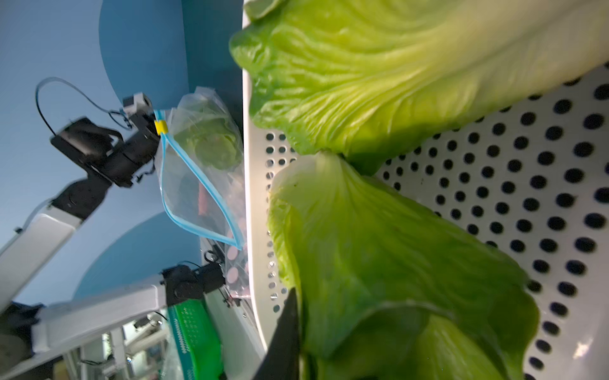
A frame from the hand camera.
**Determine if the end effector, advanced 1 in along its pointing direction, would still be short of the cabbage at (371,74). Return JSON.**
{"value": false}

**Give me the in-plane correction for aiming the gripper at the cabbage at (371,74). Report lengths in inches. Return JSON. Positive means right and up.**
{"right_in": 0.7, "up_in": 3.4}

